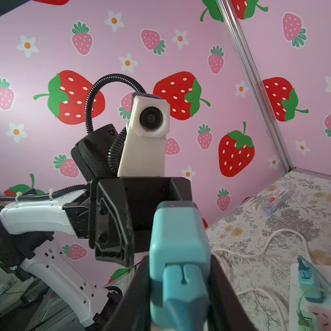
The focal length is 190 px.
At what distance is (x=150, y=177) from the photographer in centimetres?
18.9

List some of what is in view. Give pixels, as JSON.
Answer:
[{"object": "blue cable connector", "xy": [184, 286]}]

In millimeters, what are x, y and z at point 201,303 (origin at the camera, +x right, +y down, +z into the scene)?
(12, 43, 63)

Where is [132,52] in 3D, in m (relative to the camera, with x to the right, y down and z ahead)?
(-0.116, -0.381, 0.669)

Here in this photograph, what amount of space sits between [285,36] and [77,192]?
0.69 m

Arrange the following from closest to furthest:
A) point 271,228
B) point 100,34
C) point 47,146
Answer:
1. point 271,228
2. point 100,34
3. point 47,146

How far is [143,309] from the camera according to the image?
2.46 inches

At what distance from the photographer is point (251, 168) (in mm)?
793

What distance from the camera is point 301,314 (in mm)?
260

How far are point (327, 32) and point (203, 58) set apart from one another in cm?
38.4

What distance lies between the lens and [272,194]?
2.243 ft

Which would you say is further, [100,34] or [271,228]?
[100,34]

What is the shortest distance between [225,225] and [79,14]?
0.85 meters

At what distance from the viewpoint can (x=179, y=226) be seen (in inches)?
3.39

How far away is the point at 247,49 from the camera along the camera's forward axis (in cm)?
68.5

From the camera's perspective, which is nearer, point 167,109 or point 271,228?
point 167,109

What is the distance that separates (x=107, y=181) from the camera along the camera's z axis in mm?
169

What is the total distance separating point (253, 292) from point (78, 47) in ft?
2.81
